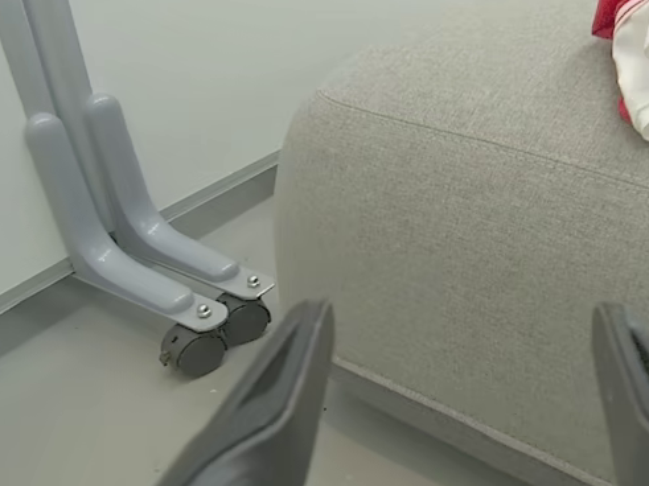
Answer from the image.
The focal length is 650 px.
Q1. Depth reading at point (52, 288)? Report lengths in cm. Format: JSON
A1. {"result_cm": 84.3}

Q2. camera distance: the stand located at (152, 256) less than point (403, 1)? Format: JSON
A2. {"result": true}

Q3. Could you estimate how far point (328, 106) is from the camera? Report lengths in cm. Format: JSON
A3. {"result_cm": 47.9}

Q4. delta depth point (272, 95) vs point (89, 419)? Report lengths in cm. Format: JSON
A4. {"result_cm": 28.5}

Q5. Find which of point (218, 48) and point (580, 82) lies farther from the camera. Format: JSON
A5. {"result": "point (218, 48)"}

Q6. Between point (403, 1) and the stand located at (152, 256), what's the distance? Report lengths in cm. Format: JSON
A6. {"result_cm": 64.6}

